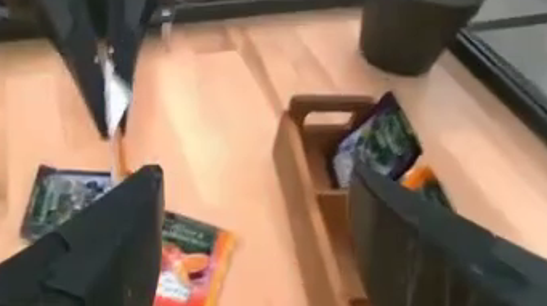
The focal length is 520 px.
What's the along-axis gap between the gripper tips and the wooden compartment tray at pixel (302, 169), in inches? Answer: 9.5
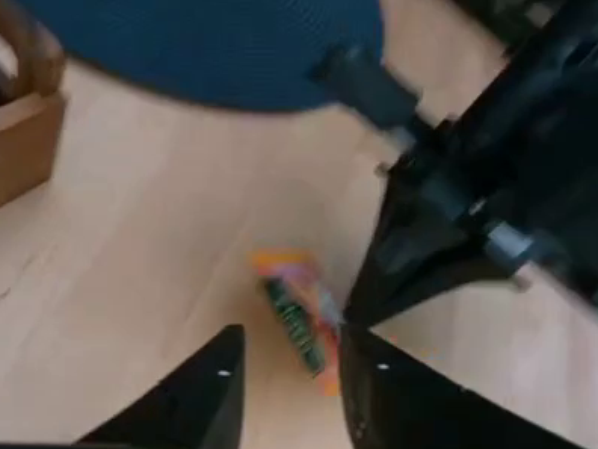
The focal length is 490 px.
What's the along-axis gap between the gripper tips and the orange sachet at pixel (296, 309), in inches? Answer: 4.7
